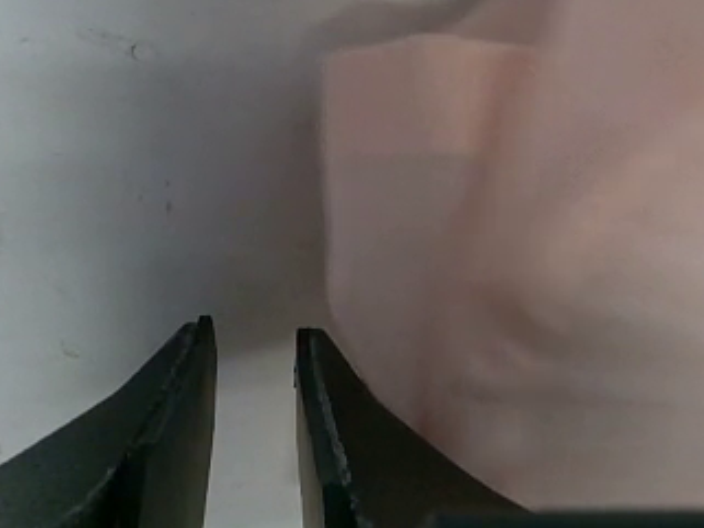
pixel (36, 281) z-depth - 14 cm.
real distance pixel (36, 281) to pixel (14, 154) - 2 cm.
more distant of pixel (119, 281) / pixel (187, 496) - Pixel (119, 281).
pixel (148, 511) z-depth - 8 cm.
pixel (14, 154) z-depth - 12 cm.
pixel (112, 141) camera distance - 13 cm.
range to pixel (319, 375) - 12 cm.
